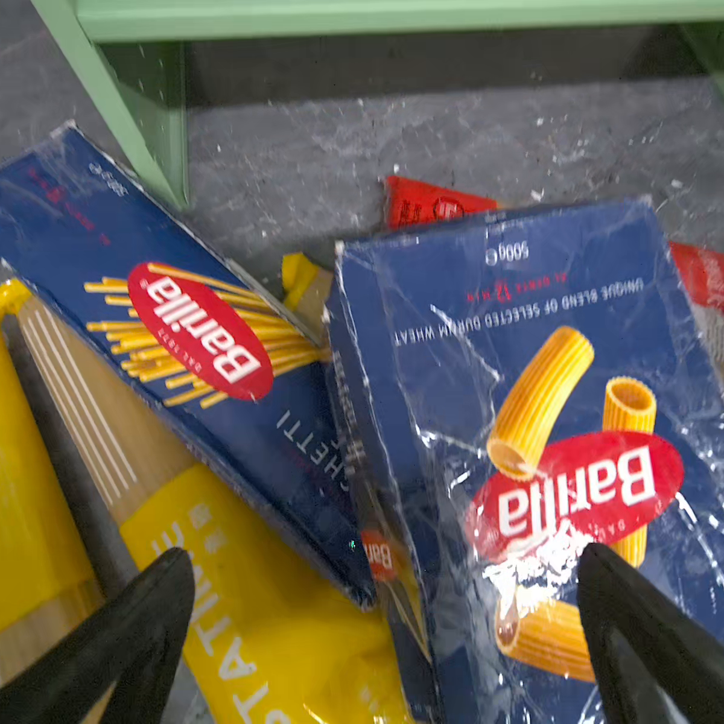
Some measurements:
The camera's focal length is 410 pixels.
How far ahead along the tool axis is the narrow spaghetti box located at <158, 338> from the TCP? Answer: ~10.8 cm
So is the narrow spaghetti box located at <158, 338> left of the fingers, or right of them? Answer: left
